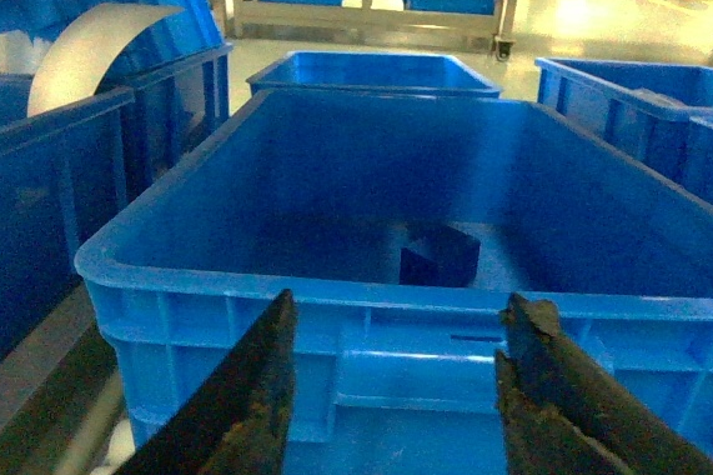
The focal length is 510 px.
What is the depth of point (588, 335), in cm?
19.3
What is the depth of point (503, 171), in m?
0.596
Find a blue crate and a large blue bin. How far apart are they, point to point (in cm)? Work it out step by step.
Blue crate: pixel (386, 385), depth ≈ 19.1 cm
Large blue bin: pixel (314, 70), depth ≈ 100.8 cm
Gap in the image plane ≈ 34.1 cm
Depth gap = 100.8 − 19.1 = 81.7 cm
Distance = √(gap in the image plane² + depth gap²) = √(34.1² + 81.7²) = 88.5 cm
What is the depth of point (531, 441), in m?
0.077
